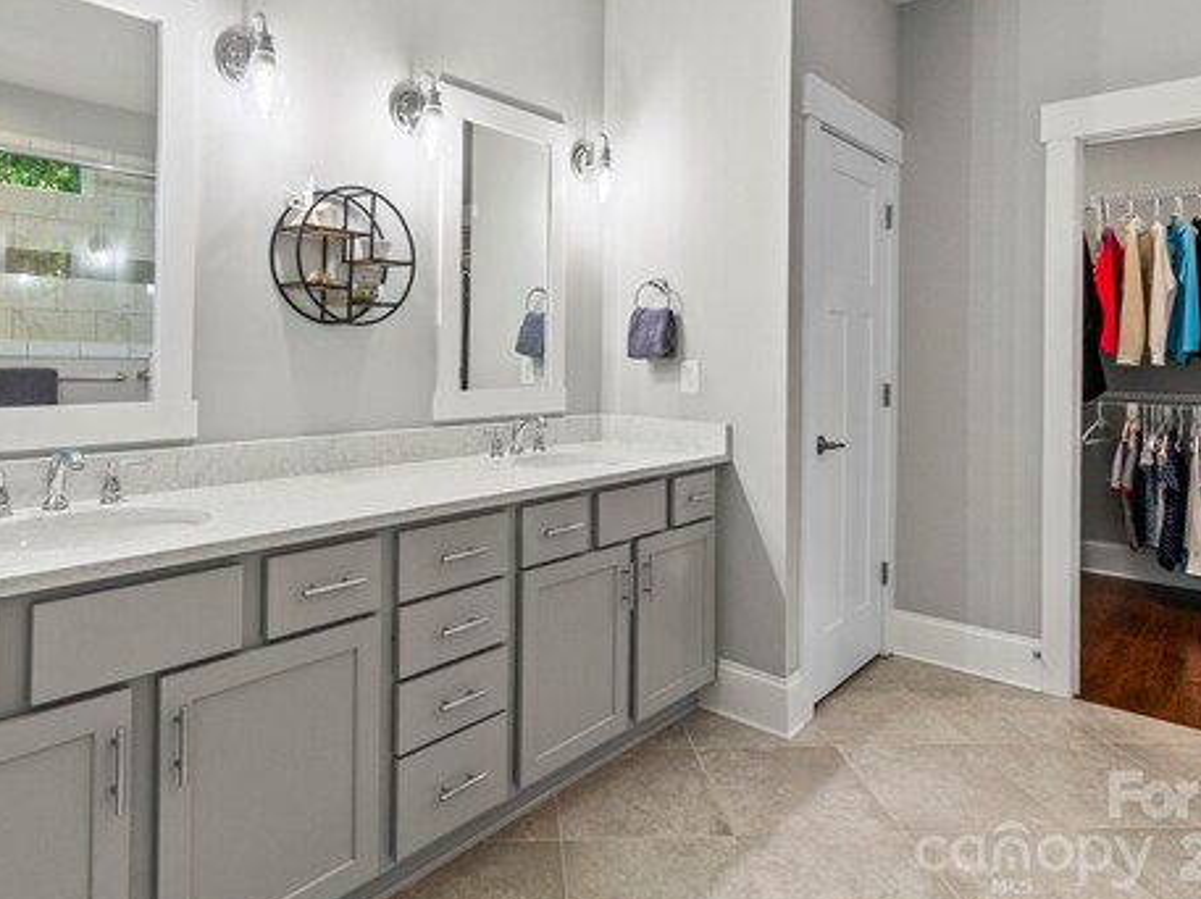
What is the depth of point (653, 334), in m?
2.912
